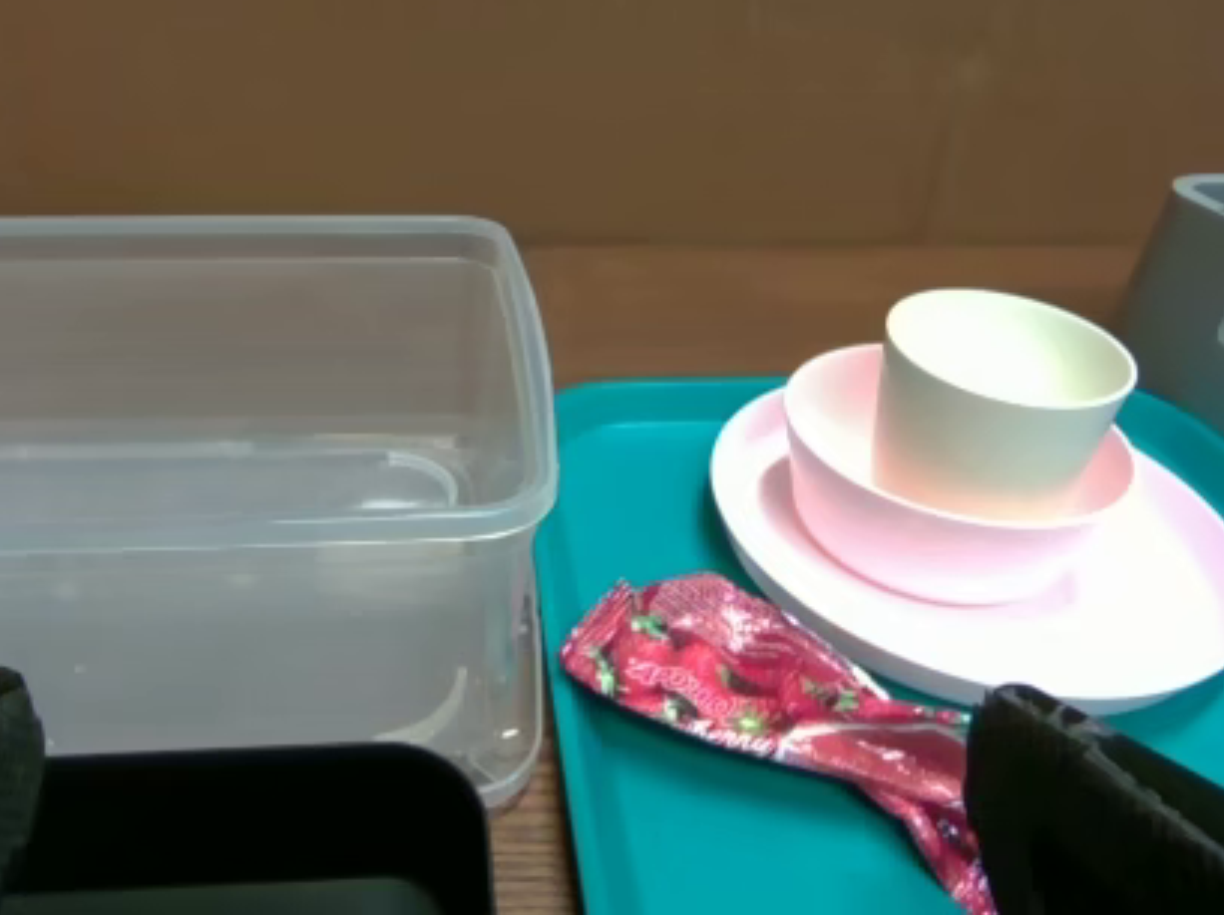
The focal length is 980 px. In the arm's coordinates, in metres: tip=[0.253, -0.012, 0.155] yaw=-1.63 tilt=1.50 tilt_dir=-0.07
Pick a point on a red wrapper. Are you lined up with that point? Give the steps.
Red wrapper: pixel (689, 650)
Spot straight below the gripper: below the picture
Offset right in the picture ≈ 0.061 m
Offset up in the picture ≈ 0.148 m
Picture right, in the arm's axes = (cos(yaw), sin(yaw)) = (cos(-1.63), sin(-1.63)) = (-0.059, -0.998)
Picture up, in the arm's axes = (-sin(yaw), cos(yaw)) = (0.998, -0.059)
Move = offset right * picture right + offset up * picture up = 0.061 * (-0.059, -0.998) + 0.148 * (0.998, -0.059) = (0.144, -0.070) m
New position = tip + move = (0.253, -0.012) + (0.144, -0.070) = (0.397, -0.082) m
Distance to move = sqrt(0.144^2 + (-0.070)^2) = 0.160 m
Lined up (within 0.02 m)? 0.160 >= 0.02, so no
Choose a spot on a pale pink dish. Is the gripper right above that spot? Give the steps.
Pale pink dish: pixel (956, 557)
Spot straight below the gripper: below the picture
Offset right in the picture ≈ 0.153 m
Offset up in the picture ≈ 0.179 m
Picture right, in the arm's axes = (cos(yaw), sin(yaw)) = (cos(-1.63), sin(-1.63)) = (-0.059, -0.998)
Picture up, in the arm's axes = (-sin(yaw), cos(yaw)) = (0.998, -0.059)
Move = offset right * picture right + offset up * picture up = 0.153 * (-0.059, -0.998) + 0.179 * (0.998, -0.059) = (0.170, -0.163) m
New position = tip + move = (0.253, -0.012) + (0.170, -0.163) = (0.423, -0.175) m
Distance to move = sqrt(0.170^2 + (-0.163)^2) = 0.236 m
Lined up (within 0.02 m)? 0.236 >= 0.02, so no
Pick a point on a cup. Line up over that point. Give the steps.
Cup: pixel (980, 402)
Spot straight below the gripper: below the picture
Offset right in the picture ≈ 0.148 m
Offset up in the picture ≈ 0.187 m
Picture right, in the arm's axes = (cos(yaw), sin(yaw)) = (cos(-1.63), sin(-1.63)) = (-0.059, -0.998)
Picture up, in the arm's axes = (-sin(yaw), cos(yaw)) = (0.998, -0.059)
Move = offset right * picture right + offset up * picture up = 0.148 * (-0.059, -0.998) + 0.187 * (0.998, -0.059) = (0.178, -0.159) m
New position = tip + move = (0.253, -0.012) + (0.178, -0.159) = (0.431, -0.171) m
Distance to move = sqrt(0.178^2 + (-0.159)^2) = 0.239 m
Lined up before moving (within 0.02 m)? 0.239 >= 0.02, so no
